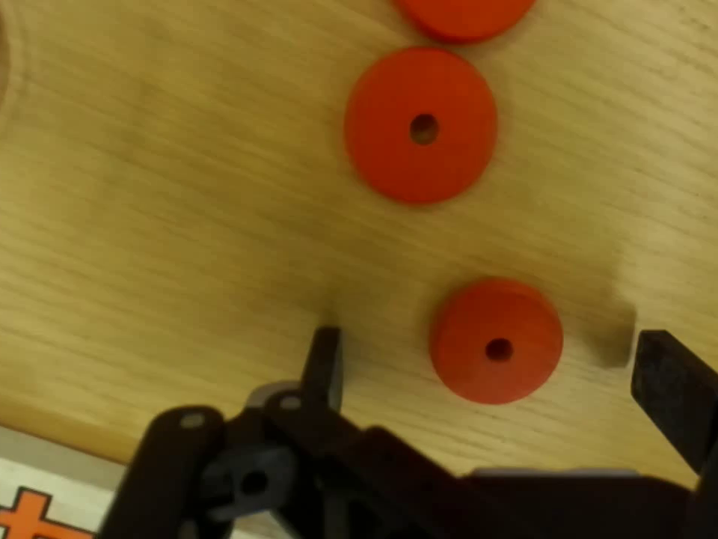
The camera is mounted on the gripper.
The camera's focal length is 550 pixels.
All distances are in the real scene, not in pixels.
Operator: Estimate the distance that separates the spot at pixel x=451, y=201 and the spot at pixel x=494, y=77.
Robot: Roughly 3.3 cm in a straight line.
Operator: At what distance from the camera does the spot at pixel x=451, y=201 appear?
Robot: Somewhere near 14.5 cm.
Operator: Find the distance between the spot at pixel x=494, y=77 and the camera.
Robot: The depth is 13.5 cm.
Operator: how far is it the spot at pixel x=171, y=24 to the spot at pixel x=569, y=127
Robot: They're about 10.0 cm apart.
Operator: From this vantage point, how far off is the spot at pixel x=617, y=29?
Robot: Looks like 13.2 cm.
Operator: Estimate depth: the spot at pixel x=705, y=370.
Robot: Looks like 12.6 cm.
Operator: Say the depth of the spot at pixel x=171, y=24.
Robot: Looks like 12.9 cm.
